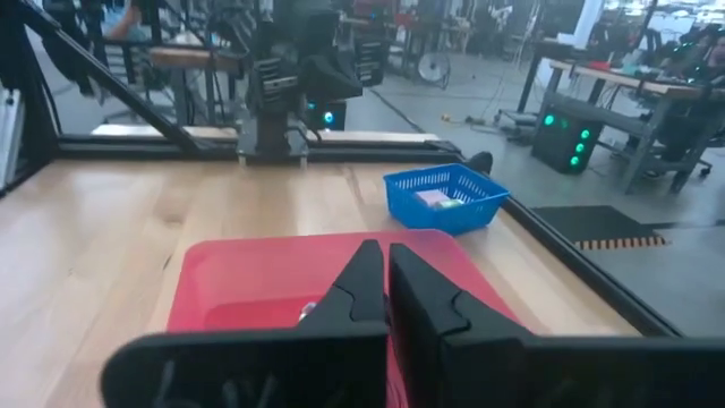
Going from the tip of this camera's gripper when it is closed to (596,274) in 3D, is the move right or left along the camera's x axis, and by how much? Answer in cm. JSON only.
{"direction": "right", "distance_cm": 26.8}

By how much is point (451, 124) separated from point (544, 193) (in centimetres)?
148.2

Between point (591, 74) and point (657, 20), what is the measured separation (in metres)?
0.645

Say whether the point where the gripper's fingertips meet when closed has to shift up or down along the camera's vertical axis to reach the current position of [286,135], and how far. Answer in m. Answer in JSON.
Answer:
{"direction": "up", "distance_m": 0.138}

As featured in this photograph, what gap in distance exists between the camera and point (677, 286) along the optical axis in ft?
6.528

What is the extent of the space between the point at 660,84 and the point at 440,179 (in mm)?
3188

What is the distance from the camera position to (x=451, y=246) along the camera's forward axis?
1.221ft

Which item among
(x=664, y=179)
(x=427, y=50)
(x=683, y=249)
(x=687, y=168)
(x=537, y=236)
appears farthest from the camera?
(x=427, y=50)

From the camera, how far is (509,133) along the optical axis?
13.114 ft

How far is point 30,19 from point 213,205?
0.363 metres

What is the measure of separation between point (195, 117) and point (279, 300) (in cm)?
196.8

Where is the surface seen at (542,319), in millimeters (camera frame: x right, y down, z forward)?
(189, 123, 385)

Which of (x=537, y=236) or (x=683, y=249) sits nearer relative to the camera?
(x=537, y=236)

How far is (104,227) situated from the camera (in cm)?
44.4

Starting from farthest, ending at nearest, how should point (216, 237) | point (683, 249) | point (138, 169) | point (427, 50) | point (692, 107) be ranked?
point (427, 50) → point (692, 107) → point (683, 249) → point (138, 169) → point (216, 237)

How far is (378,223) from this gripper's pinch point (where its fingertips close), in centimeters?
41.2

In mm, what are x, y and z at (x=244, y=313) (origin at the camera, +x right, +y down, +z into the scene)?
(-112, 105, 347)

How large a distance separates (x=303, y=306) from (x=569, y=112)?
3.622m

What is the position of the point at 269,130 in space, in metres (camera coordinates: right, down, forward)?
(-0.165, -0.126, 0.650)

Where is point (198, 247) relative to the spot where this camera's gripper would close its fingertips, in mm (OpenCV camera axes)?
(-155, 22, 215)

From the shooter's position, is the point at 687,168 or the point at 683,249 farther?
the point at 687,168

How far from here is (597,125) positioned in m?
3.152

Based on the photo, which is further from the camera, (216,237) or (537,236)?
(537,236)

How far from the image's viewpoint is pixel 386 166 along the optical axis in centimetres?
71.4

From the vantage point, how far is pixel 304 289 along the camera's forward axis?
37.4 centimetres

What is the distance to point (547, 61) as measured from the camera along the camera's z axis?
12.344ft

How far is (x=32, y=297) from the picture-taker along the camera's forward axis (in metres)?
0.337
